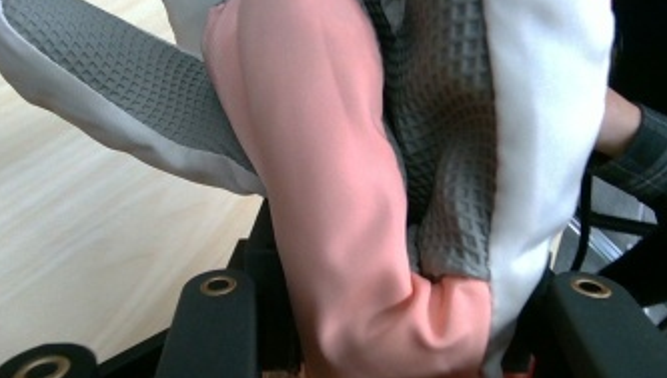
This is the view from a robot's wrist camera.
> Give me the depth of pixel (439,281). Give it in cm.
7.0 centimetres.
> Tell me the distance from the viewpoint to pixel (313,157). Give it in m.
0.064 metres.
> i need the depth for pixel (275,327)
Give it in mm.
77 millimetres.
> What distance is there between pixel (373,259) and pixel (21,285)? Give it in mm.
199 millimetres.
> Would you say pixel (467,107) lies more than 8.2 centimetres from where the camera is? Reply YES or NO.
NO.
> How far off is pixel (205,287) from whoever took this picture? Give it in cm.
7.2 centimetres.
